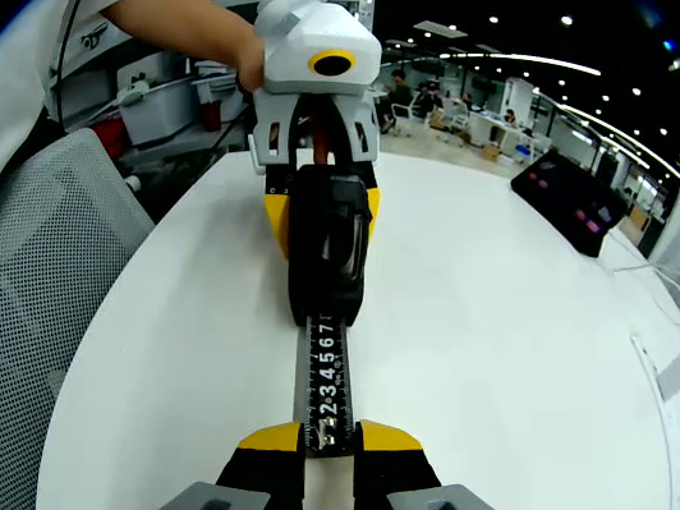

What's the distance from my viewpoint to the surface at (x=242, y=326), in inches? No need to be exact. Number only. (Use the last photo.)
7
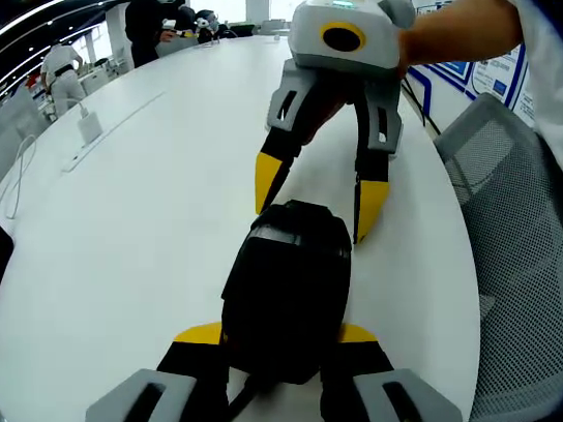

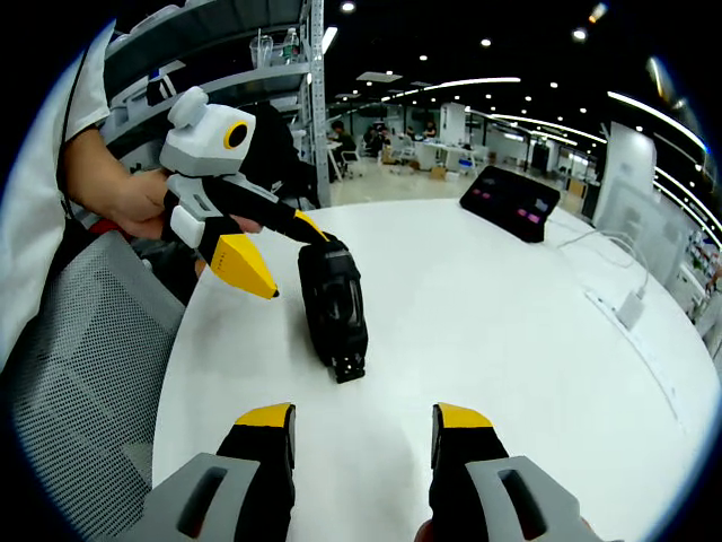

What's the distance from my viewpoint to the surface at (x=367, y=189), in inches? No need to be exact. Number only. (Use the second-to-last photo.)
6
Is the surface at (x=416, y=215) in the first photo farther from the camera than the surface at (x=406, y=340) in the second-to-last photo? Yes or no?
Yes.
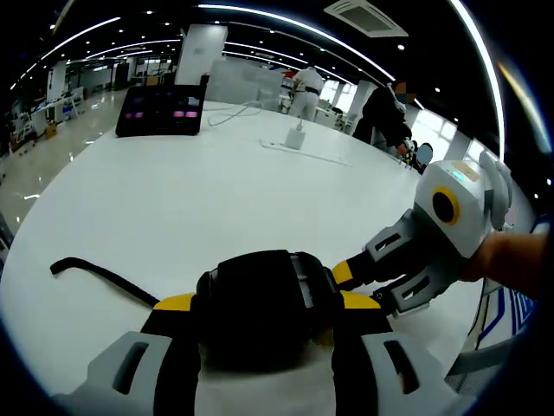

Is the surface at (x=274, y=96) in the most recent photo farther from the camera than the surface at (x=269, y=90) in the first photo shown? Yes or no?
Yes.
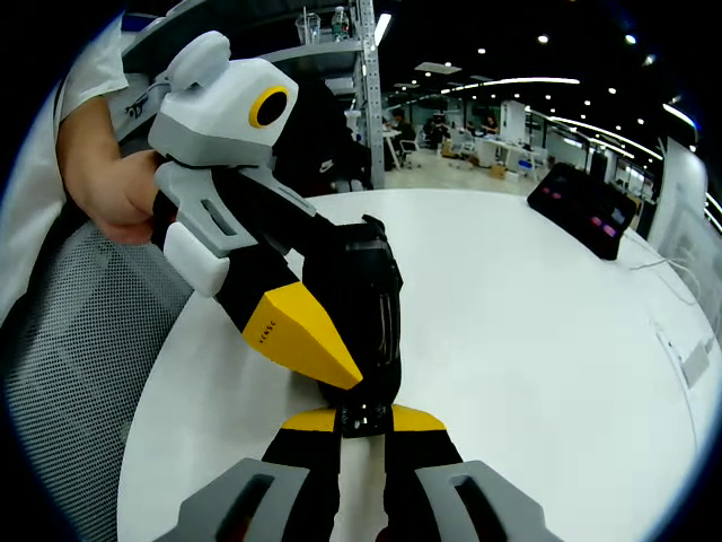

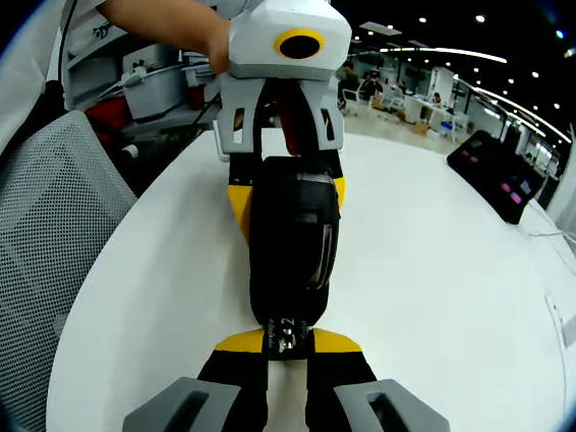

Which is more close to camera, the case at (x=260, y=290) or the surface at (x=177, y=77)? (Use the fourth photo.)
case at (x=260, y=290)
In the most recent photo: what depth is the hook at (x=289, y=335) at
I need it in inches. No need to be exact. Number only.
4
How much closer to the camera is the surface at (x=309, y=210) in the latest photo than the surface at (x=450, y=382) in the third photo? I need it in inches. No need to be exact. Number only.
3
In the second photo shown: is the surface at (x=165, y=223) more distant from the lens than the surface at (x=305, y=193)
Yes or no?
No.
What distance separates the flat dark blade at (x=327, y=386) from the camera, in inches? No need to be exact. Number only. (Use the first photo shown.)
5
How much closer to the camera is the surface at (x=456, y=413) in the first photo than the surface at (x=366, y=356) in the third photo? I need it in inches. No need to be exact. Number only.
3
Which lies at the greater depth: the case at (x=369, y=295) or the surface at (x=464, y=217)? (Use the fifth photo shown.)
surface at (x=464, y=217)
